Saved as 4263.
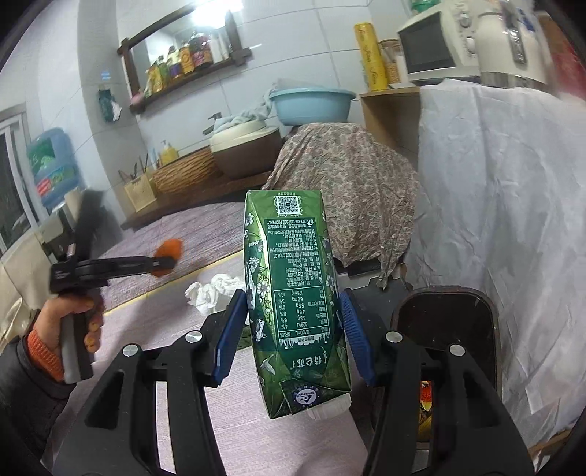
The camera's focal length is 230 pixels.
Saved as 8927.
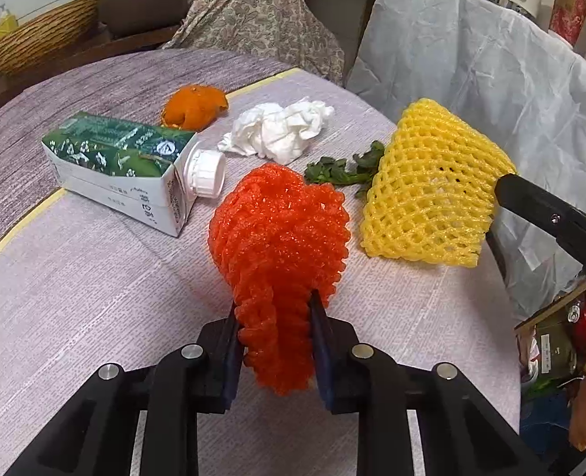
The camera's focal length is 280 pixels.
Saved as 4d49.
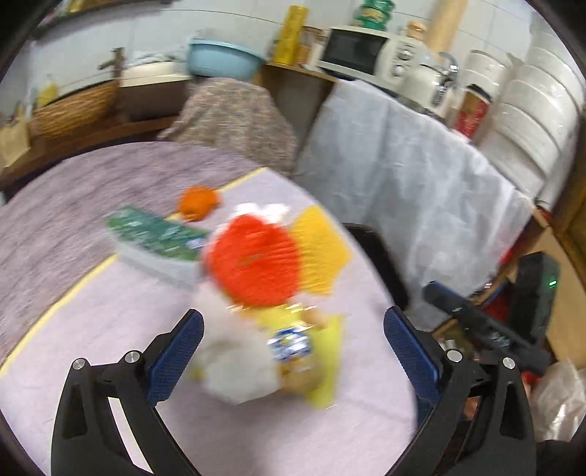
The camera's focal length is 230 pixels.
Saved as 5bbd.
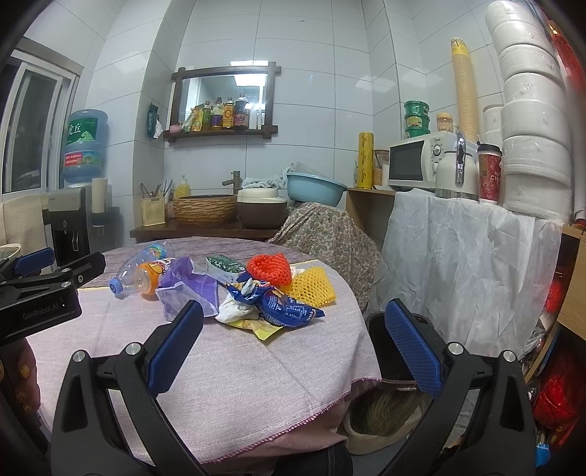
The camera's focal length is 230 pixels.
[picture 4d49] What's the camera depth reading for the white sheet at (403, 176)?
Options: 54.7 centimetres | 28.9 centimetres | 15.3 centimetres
54.7 centimetres
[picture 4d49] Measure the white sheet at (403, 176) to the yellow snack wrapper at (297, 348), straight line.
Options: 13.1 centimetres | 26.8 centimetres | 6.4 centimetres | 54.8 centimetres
54.8 centimetres
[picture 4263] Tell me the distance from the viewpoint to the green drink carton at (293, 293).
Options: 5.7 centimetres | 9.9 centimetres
9.9 centimetres
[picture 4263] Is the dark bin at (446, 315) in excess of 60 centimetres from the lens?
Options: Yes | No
No
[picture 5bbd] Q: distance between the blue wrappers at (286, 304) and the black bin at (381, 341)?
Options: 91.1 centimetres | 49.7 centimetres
49.7 centimetres
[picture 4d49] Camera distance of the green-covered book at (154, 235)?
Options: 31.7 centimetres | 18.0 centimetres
18.0 centimetres
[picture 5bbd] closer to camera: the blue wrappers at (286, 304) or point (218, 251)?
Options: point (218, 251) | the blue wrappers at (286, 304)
the blue wrappers at (286, 304)
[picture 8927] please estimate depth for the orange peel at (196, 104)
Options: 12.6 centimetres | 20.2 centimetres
20.2 centimetres
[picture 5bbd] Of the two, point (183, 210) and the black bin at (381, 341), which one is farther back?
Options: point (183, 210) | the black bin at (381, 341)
point (183, 210)
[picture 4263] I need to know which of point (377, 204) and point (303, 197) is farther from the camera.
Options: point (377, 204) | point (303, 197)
point (377, 204)
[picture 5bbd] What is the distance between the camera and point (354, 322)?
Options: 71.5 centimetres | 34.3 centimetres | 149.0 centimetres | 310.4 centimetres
34.3 centimetres
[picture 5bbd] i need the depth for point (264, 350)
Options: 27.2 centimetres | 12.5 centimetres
27.2 centimetres
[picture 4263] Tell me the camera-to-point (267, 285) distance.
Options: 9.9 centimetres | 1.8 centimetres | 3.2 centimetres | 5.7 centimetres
9.9 centimetres
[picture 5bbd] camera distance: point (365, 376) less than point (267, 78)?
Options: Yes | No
Yes
